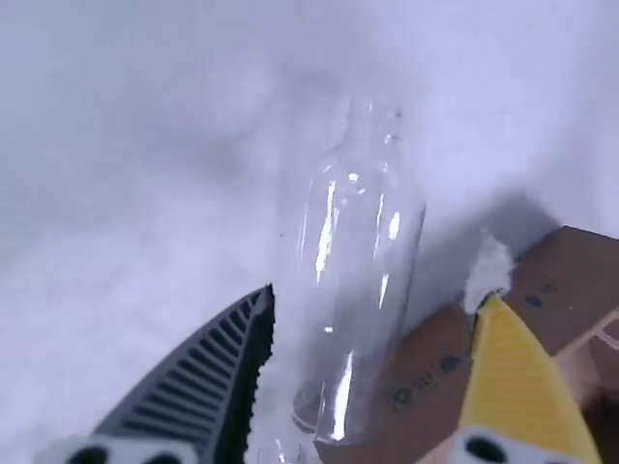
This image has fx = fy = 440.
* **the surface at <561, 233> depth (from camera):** 217 mm.
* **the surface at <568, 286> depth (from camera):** 185 mm.
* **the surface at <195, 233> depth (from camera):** 158 mm.
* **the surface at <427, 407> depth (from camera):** 164 mm.
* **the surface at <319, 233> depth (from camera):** 173 mm.
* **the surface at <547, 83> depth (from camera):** 198 mm.
